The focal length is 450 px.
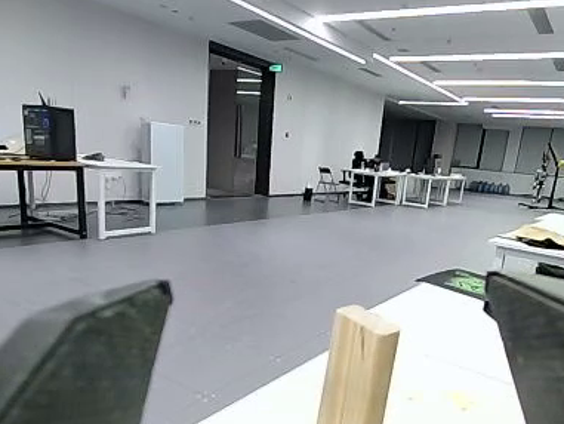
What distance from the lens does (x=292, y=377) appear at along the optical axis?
581 millimetres

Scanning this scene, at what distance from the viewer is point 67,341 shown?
62 mm

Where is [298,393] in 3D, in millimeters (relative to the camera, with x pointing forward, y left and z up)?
(540, -21, -229)

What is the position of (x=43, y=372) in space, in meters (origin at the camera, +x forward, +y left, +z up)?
(0.057, 0.031, -0.021)

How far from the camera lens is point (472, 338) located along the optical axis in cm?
74.8

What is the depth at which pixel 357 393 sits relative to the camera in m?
0.192

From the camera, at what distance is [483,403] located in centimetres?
54.1

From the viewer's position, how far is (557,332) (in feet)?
0.224

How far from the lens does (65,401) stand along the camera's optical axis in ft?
0.195

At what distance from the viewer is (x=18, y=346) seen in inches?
2.39

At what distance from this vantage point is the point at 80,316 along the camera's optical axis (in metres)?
0.067
